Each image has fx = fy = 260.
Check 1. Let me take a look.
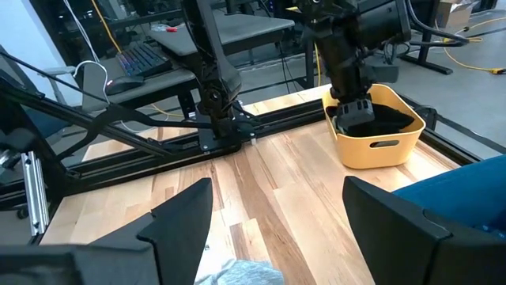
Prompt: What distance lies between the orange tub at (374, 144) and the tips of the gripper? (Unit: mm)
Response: 366 mm

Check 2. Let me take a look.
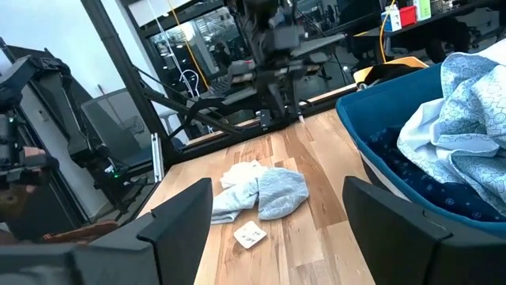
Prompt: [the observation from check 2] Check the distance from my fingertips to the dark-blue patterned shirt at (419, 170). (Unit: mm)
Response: 177 mm

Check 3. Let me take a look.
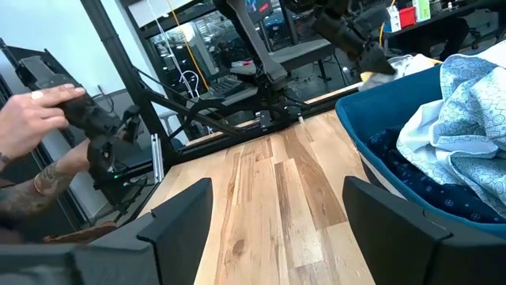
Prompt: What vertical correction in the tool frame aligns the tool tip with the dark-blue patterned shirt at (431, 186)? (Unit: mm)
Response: Down by 50 mm

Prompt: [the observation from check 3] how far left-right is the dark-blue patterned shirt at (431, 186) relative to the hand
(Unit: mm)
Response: Right by 130 mm

